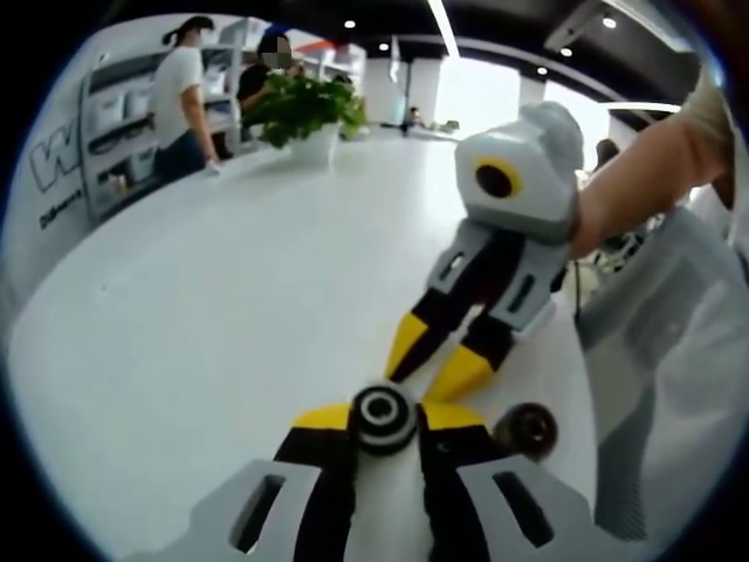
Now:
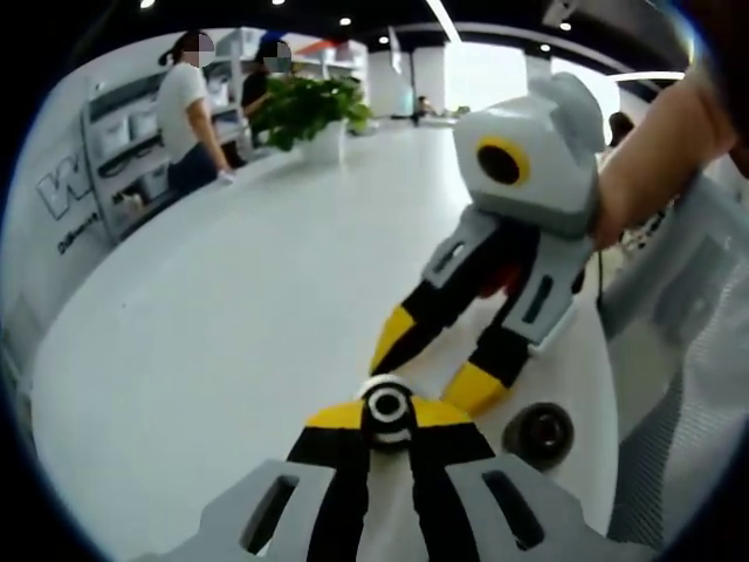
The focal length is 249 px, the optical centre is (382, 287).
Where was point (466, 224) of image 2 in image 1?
[463, 235]
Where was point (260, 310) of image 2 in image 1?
[248, 303]
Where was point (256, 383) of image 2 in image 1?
[244, 375]
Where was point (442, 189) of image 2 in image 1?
[430, 199]
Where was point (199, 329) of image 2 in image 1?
[183, 317]
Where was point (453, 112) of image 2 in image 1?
[441, 126]
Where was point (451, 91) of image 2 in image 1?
[441, 105]
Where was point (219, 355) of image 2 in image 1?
[204, 345]
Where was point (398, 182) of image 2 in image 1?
[387, 189]
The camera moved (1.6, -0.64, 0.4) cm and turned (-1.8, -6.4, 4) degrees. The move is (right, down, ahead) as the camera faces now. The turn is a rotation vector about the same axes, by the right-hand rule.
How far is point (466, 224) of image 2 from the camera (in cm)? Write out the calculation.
Same point in image 1: (463, 235)
Lens distortion: small
Without the rotation = (463, 235) rotated by (1.8, 6.4, -4) degrees = (491, 217)
Parallax in x = 491 − 466 = 25 px
Pixels from centre = 491 − 382 = 109 px
Depth = (focal length × move right − pixels from centre × move ahead) / parallax = (249 × 1.6 − 109 × 0.4) / 25 = (398.4 − 43.6) / 25 = 354.8 / 25 = 14.2 cm
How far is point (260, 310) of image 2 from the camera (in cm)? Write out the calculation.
Same point in image 1: (248, 303)
Lens distortion: too large to triangulate
Depth ≈ 21.0 cm
